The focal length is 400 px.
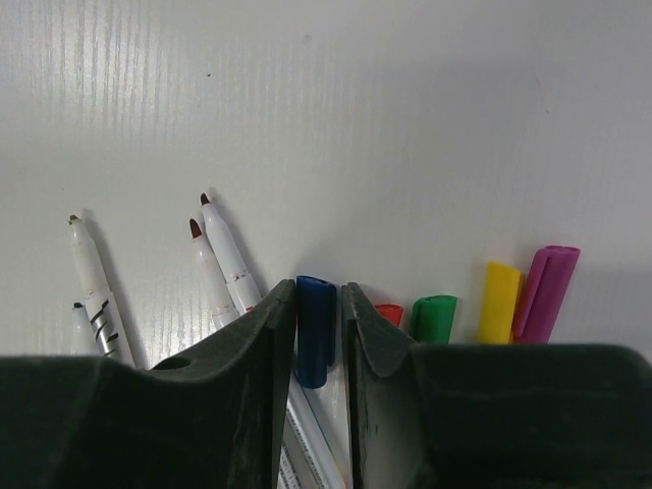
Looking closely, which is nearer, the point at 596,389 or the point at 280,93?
the point at 596,389

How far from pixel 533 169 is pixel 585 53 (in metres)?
0.043

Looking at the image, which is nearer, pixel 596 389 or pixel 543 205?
pixel 596 389

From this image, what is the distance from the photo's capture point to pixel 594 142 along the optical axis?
0.142 m

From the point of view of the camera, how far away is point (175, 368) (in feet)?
0.232

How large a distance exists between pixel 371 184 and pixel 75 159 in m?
0.110

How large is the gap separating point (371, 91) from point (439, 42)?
29mm

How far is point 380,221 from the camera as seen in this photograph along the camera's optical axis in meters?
0.147

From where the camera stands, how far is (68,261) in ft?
0.499

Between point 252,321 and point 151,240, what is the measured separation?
0.236 feet

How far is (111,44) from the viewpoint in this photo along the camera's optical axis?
14.2 cm

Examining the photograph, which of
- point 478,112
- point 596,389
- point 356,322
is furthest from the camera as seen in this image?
point 478,112

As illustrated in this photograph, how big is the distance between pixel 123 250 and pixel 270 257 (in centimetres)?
5.6

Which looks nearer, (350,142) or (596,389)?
(596,389)

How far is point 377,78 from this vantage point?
0.141 meters

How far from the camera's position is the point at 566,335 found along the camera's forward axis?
151mm

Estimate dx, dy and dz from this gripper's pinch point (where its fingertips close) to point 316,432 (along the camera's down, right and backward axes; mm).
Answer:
(57, -4, -5)

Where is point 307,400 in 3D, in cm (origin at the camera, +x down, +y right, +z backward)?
(6.1, -1.0, -15.4)

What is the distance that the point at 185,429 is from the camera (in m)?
0.044

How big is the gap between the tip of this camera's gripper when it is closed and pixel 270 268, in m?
0.022

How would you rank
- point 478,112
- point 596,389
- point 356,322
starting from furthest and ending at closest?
point 478,112 > point 356,322 > point 596,389

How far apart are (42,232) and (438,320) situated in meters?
0.152

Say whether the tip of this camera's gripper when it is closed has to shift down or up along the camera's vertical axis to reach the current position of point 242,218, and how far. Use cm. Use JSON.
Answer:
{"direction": "up", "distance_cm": 2.5}

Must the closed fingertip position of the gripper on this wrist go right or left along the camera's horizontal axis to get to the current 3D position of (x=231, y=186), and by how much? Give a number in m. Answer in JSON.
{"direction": "left", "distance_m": 0.034}

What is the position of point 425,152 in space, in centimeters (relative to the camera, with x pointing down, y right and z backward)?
(-3.2, 3.3, -14.4)

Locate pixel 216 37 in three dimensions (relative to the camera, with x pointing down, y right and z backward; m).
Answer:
(-0.072, -0.042, -0.141)

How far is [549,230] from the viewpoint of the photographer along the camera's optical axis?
0.480 feet
